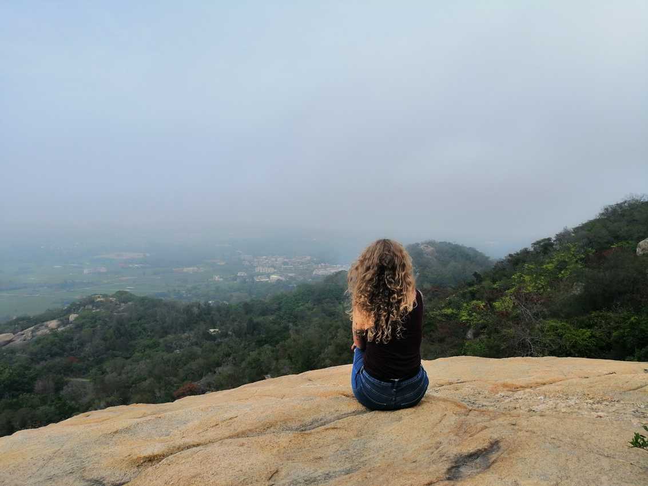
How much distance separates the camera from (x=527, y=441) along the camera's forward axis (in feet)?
9.09

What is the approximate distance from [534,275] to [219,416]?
2101cm

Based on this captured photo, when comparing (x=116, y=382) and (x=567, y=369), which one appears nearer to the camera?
(x=567, y=369)

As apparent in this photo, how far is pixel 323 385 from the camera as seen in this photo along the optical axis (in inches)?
218

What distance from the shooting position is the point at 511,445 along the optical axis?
107 inches

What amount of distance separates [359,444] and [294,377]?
4.38 meters

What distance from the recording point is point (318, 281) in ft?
205

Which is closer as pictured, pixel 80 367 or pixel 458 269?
pixel 80 367

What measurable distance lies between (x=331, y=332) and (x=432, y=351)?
11.6 meters

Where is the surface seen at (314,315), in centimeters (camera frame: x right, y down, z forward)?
(-104, 822, 3844)

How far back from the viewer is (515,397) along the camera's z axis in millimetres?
4160

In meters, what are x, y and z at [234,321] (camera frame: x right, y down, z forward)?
(-10.79, 9.45, 40.94)

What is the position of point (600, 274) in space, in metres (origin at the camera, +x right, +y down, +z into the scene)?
(10.08, 1.14, 12.35)

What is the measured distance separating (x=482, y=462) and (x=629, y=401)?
2.53 meters

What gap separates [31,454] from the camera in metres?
3.25

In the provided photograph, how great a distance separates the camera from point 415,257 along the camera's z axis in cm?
5812

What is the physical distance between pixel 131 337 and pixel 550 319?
42.6 meters

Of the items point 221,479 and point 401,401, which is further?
point 401,401

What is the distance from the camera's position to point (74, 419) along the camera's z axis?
6074mm

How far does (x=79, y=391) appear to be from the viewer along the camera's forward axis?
26.1m

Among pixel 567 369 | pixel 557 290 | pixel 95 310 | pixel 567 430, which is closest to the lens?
pixel 567 430

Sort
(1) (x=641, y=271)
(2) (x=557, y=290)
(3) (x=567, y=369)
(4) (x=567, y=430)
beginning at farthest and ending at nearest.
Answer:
1. (2) (x=557, y=290)
2. (1) (x=641, y=271)
3. (3) (x=567, y=369)
4. (4) (x=567, y=430)

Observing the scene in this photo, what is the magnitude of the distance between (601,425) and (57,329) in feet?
164
